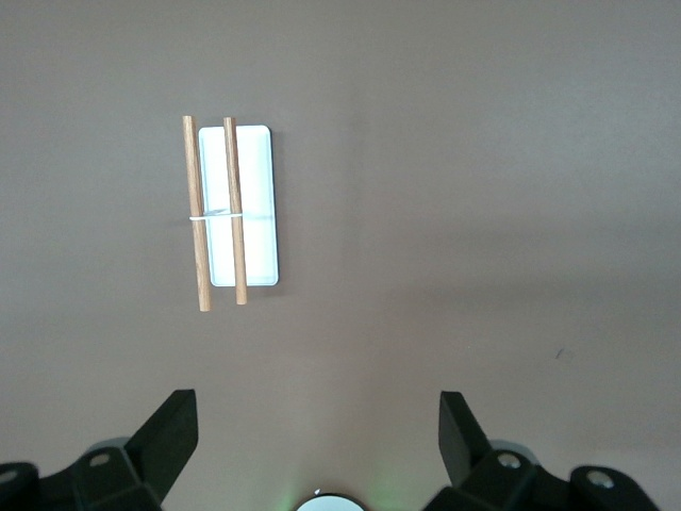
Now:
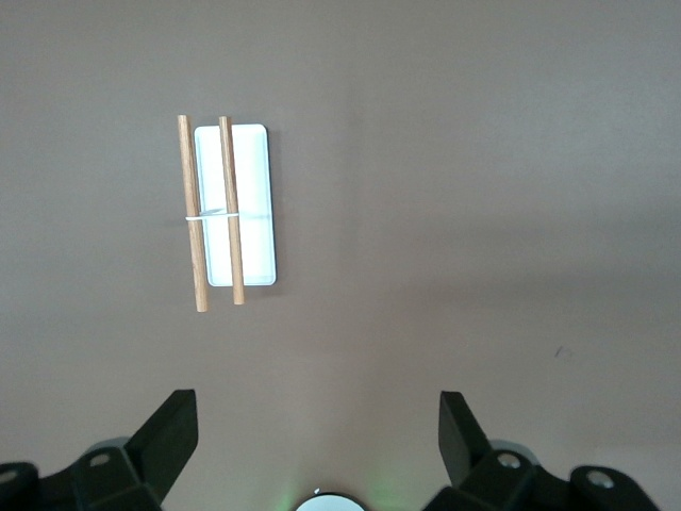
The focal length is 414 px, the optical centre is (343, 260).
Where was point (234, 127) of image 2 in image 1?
[238, 128]
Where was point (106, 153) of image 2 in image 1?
[111, 153]
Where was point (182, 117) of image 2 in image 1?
[187, 118]
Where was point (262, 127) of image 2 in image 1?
[266, 128]
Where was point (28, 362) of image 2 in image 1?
[30, 361]
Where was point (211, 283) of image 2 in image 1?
[213, 283]
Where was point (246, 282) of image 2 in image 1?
[249, 282]
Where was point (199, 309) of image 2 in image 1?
[202, 308]
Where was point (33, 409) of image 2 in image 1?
[35, 408]
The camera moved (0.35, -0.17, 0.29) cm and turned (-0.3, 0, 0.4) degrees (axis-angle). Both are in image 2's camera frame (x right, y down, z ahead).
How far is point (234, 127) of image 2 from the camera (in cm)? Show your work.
In image 1: (238, 128)
Lens distortion: small
Without the rotation = (238, 128) rotated by (0.3, 0, -0.4) degrees = (237, 126)
Shift in x = 237 − 234 = 3 px, too small to triangulate
Depth ≈ 60.4 cm
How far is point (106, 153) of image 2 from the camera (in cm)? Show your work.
In image 1: (111, 153)
Lens distortion: small
Without the rotation = (111, 153) rotated by (0.3, 0, -0.4) degrees = (110, 152)
Shift in x = 110 − 106 = 4 px, too small to triangulate
Depth ≈ 62.2 cm
